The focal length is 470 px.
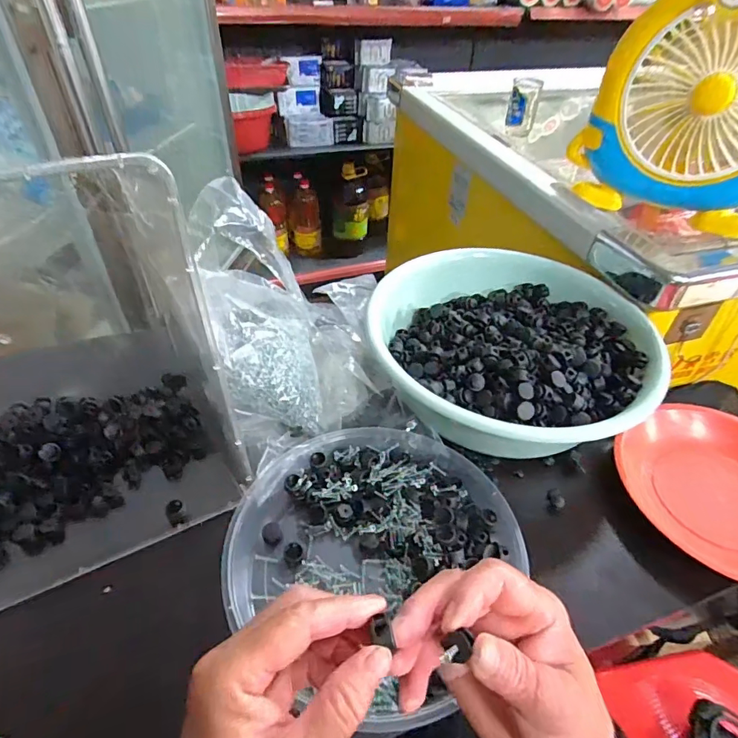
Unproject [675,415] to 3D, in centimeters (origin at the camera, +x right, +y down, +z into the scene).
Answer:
(30.3, 4.6, 46.4)

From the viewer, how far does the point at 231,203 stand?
0.426 m

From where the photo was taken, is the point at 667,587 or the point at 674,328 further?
the point at 674,328

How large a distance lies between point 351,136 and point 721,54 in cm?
140.8

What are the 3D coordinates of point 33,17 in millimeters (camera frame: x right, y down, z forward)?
(-468, -491, 654)

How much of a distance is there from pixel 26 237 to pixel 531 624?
1082mm

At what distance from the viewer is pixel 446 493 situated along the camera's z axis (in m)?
0.429

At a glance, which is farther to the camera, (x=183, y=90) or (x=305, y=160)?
(x=305, y=160)

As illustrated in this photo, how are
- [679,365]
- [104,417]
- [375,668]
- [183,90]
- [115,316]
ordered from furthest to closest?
[183,90], [115,316], [679,365], [104,417], [375,668]

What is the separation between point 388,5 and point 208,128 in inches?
31.59

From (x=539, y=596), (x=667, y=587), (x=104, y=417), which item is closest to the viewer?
(x=539, y=596)

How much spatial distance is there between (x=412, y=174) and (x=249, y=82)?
0.787m

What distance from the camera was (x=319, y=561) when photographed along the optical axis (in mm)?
394

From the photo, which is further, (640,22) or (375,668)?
(640,22)

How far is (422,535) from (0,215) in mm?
965

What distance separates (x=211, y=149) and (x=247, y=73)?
1.404 feet

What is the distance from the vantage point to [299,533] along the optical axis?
0.415 m

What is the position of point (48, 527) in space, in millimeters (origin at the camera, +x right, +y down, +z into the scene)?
(-270, 134, 396)

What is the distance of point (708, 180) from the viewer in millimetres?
603

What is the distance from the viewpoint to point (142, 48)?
3.824ft

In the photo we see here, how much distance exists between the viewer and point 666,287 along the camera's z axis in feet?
1.680

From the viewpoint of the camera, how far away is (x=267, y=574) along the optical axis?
1.274 ft

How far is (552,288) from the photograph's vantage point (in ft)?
1.932
